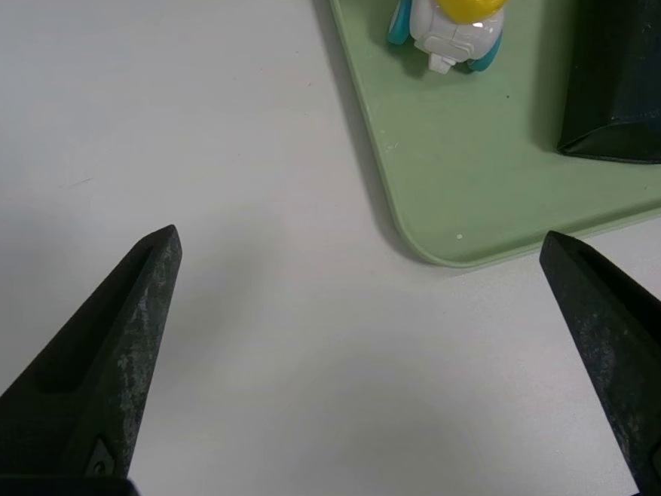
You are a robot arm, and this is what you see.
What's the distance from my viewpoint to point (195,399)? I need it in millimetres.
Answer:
231 millimetres.
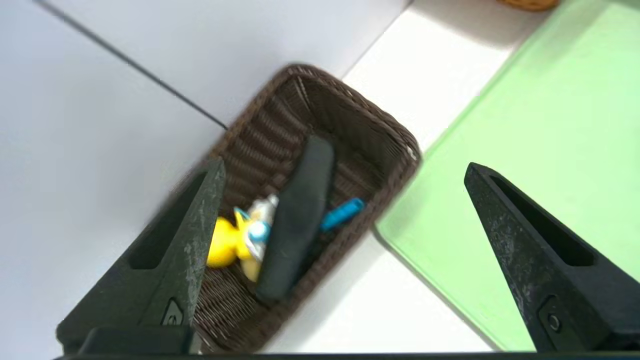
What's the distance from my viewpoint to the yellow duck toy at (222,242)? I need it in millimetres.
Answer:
390 millimetres.
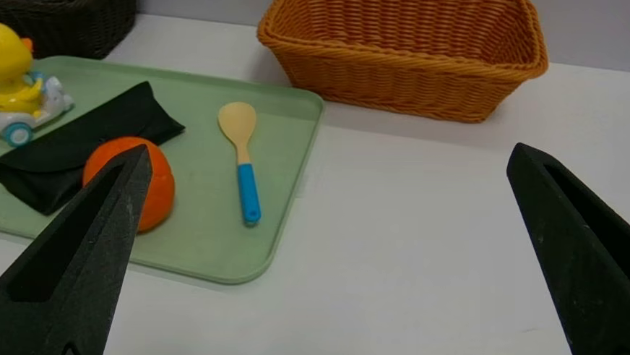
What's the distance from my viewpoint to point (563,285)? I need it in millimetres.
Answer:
96 millimetres.
